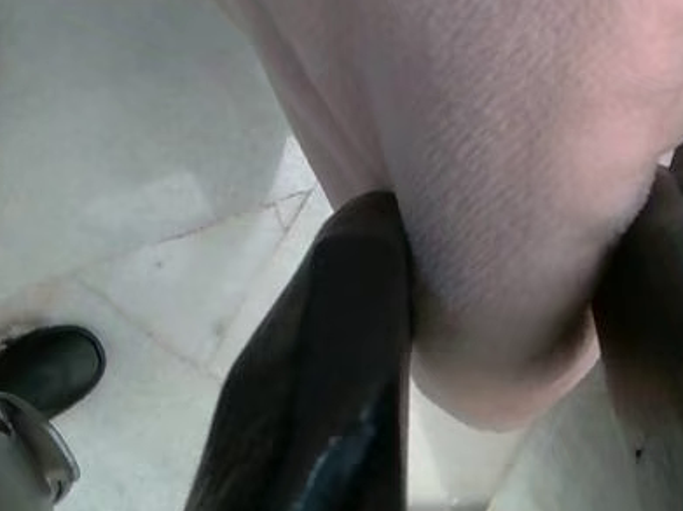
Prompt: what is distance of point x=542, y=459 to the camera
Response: 0.718 metres

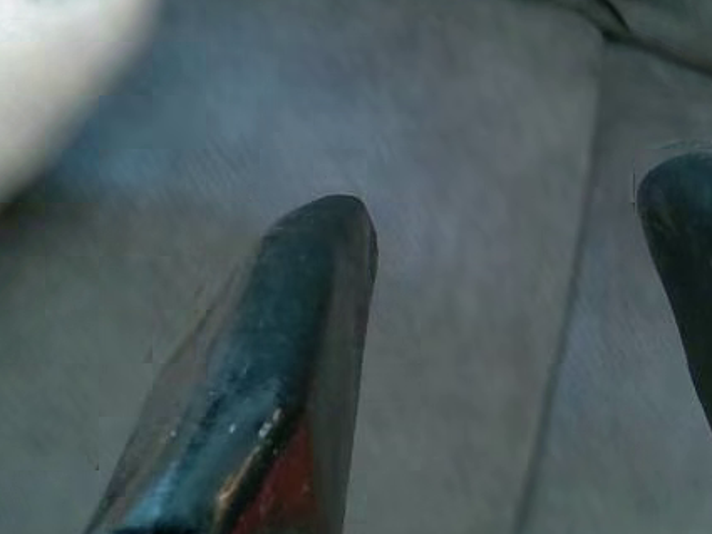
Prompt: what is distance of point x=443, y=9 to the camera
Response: 0.420 metres

